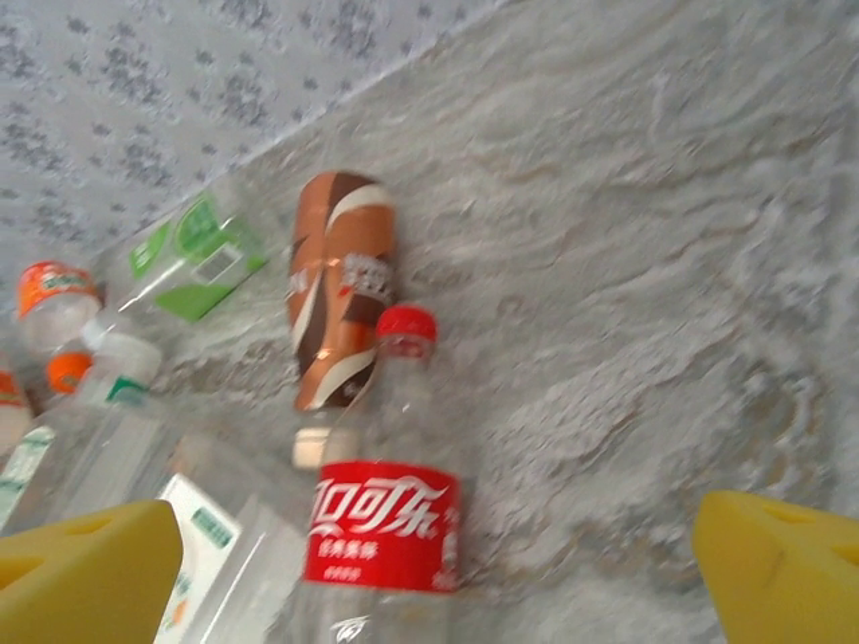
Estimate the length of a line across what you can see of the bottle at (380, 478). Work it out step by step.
Physical size ≈ 5.7 cm
Opposite edges: (320, 470), (459, 490)
Size in pixels = √((459 − 320)² + (490 − 470)²) = 140 px
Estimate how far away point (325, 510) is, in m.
0.20
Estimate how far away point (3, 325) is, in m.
0.54
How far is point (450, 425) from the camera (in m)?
0.27
